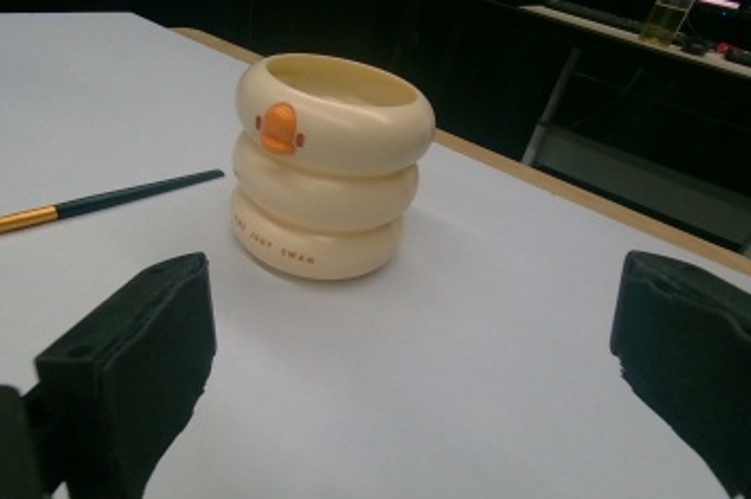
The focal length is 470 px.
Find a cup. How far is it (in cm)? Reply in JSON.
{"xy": [336, 116], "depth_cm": 20.3}
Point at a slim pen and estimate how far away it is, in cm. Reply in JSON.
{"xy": [103, 201], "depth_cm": 26.9}
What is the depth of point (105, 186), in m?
0.29
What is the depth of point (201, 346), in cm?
8.6
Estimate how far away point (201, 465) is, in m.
0.16
